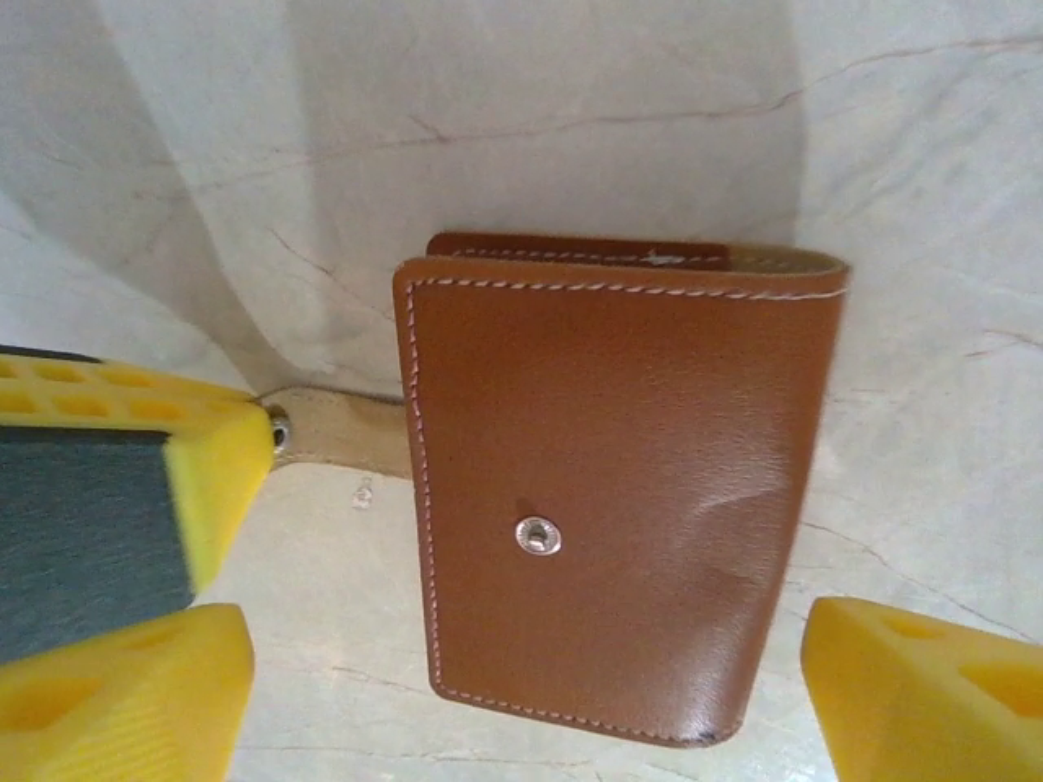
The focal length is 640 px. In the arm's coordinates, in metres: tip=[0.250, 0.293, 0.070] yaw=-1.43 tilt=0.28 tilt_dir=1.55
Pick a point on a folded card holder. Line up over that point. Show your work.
Folded card holder: at (621, 489)
Spot straight below the gripper: (568, 515)
Gap right in the picture ≈ 0.010 m
Gap up in the picture ≈ 0.008 m
Picture right, in the arm's axes = (cos(yaw), sin(yaw)) = (cos(-1.43), sin(-1.43)) = (0.140, -0.990)
Picture up, in the arm's axes = (-sin(yaw), cos(yaw)) = (0.990, 0.140)
Move = gap right × picture right + gap up × picture up = 0.010 × (0.140, -0.990) + 0.008 × (0.990, 0.140) = (0.009, -0.009) m
Target = tip + move = (0.250, 0.293) + (0.009, -0.009) = (0.259, 0.284) m
Distance to move = √(0.009² + (-0.009)²) = 0.013 m
Already lined up (within 0.02 m)? 0.013 < 0.02, so yes
